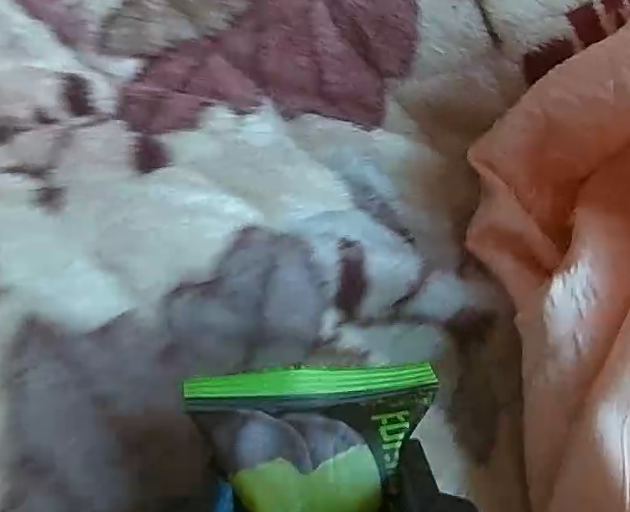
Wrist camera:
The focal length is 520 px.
If you measured from the camera, would the point at (69, 215) or the point at (287, 156) be closer? point at (69, 215)
What's the camera depth reading for the point at (241, 163)? I need it in cm. Number only. 14.8
Distance from camera to the point at (489, 300) minus distance to the point at (243, 287): what is it? I need it in cm. Number only. 2.3
Farther one, the point at (424, 240) or the point at (293, 333)? point at (424, 240)
distance from the point at (293, 333) to the point at (489, 300)? I need it in cm. Number only. 6.6
